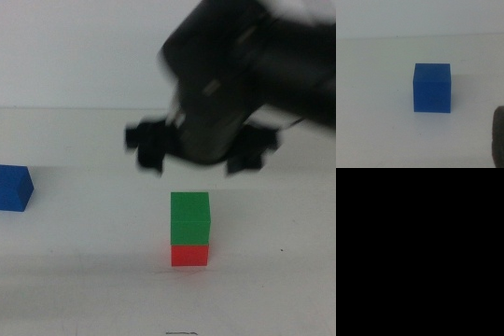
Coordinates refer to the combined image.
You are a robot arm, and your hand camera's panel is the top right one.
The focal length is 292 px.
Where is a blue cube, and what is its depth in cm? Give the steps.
Pixel: (432, 88)
Opposite edges: (432, 63), (432, 112)
Apparent size = 112 - 63 = 49 px
True size ≈ 6.9 cm
Depth = focal length · true size / apparent size = 292 · 6.9 / 49 = 41.1 cm
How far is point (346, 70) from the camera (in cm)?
54.6
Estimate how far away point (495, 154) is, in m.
0.12
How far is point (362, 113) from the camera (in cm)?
42.2
